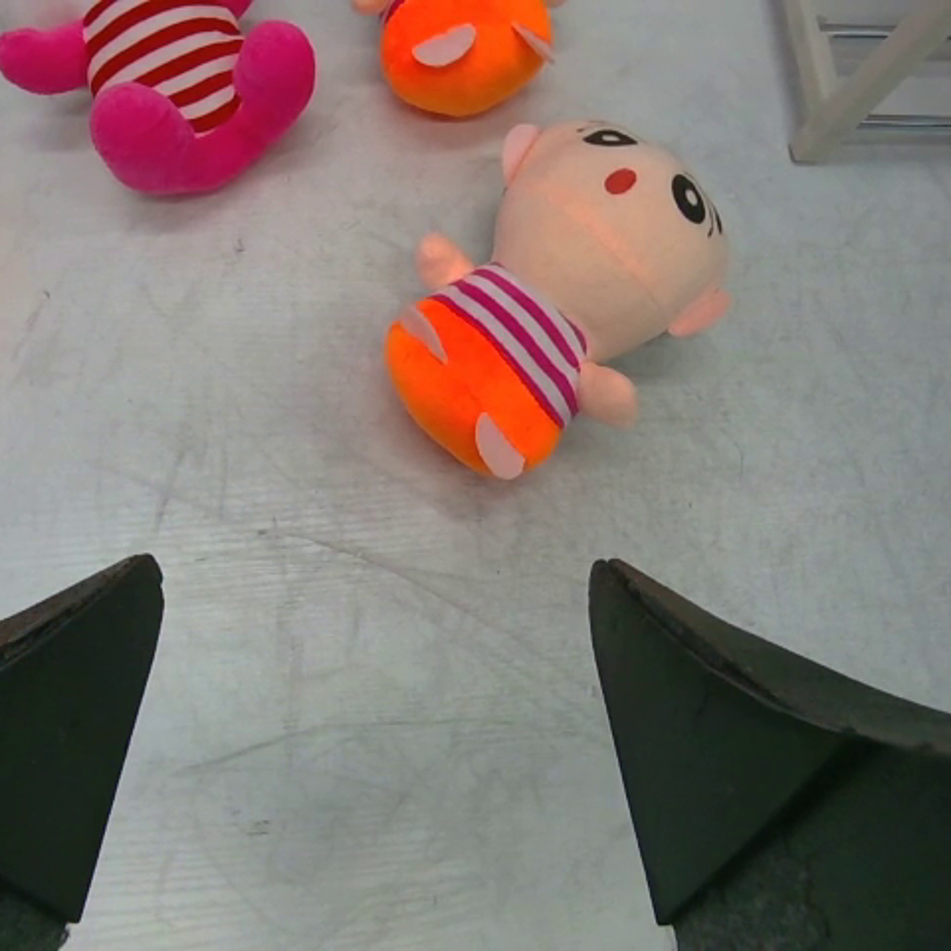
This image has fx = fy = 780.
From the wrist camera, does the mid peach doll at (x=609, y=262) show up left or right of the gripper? Right.
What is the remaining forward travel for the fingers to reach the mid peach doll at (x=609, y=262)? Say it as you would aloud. Nineteen centimetres.
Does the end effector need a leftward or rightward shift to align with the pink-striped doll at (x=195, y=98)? Left.
